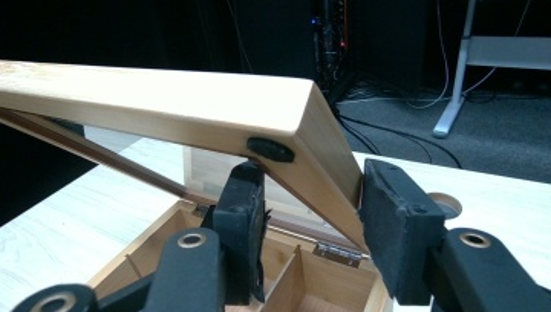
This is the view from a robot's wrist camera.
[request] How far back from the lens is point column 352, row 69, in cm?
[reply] 230.4 cm
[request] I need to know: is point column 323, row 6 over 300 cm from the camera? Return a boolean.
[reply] false
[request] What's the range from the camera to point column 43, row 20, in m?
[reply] 1.090 m
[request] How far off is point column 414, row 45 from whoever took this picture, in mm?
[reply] 1977 mm
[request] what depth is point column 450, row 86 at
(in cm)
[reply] 209.1 cm
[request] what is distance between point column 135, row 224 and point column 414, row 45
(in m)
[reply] 1.985 m
